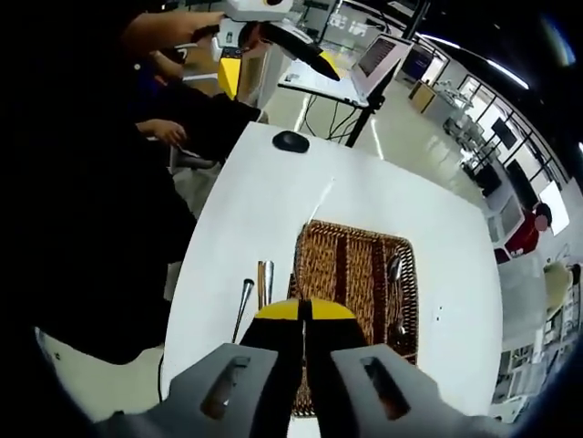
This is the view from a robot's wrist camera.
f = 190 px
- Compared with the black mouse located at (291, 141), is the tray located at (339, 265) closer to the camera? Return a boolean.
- True
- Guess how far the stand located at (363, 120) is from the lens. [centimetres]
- That's 67.6 centimetres.
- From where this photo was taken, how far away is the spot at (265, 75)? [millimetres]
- Around 1581 millimetres.
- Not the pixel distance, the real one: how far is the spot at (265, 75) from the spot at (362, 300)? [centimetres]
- Close to 206.6 centimetres.
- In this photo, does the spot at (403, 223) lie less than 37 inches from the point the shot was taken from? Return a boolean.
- True
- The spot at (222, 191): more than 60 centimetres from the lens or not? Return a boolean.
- False
